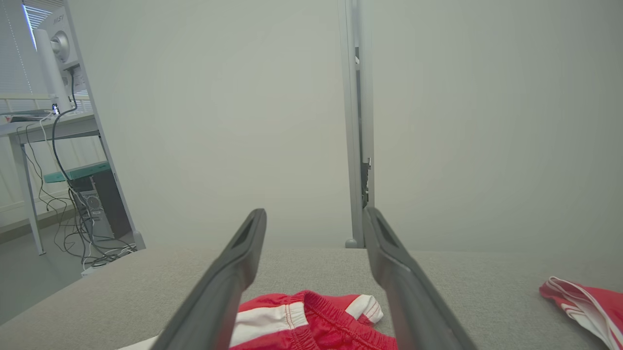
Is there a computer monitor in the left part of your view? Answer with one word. Yes
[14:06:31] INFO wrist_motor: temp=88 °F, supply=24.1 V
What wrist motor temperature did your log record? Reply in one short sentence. The log recorded a wrist motor temperature of 88 °F.
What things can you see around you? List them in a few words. Red and white fabric, grey surface, pale panels, desk, monitor, computer tower, cables.
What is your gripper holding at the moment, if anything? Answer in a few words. Nothing; the jaws are open.
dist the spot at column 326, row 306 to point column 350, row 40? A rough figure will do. 62cm.
